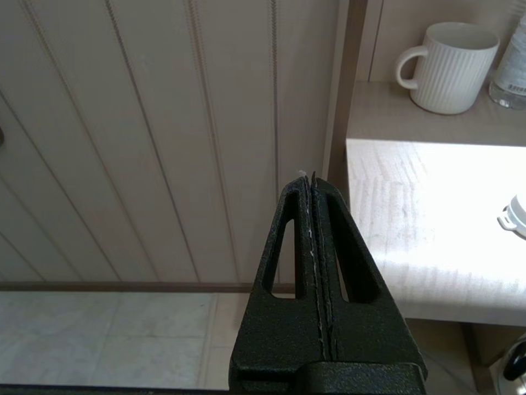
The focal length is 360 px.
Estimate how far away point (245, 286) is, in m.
1.086
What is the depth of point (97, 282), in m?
1.097
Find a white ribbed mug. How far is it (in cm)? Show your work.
Pixel: (441, 85)
Opposite edges: (423, 108), (461, 22)
Size in the image = sqrt((461 - 423)^2 + (108 - 22)^2) = 94 px
True size: about 12.4 cm
Depth = focal length * true size / size in the image = 360 * 12.4 / 94 = 47.5 cm
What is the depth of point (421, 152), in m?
0.446
